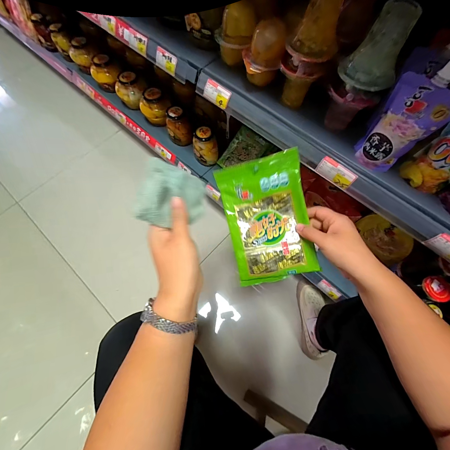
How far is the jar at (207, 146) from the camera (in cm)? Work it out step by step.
Endpoints: (202, 126), (208, 166)
Physical size ≈ 15.1 cm
Apparent size = √((208 - 202)² + (166 - 126)²) = 40 px
Focal length ≈ 220 px
Distance = focal length × physical size / apparent size = 220 × 15.1 / 40 = 83.0 cm
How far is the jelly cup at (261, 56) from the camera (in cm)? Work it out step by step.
Endpoints: (280, 19), (250, 83)
Physical size ≈ 14.0 cm
Apparent size = √((280 - 250)² + (83 - 19)²) = 71 px
Distance = focal length × physical size / apparent size = 220 × 14.0 / 71 = 43.4 cm
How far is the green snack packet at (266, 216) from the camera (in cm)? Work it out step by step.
Endpoints: (255, 159), (284, 278)
Physical size ≈ 20.9 cm
Apparent size = √((284 - 255)² + (278 - 159)²) = 122 px
Distance = focal length × physical size / apparent size = 220 × 20.9 / 122 = 37.7 cm
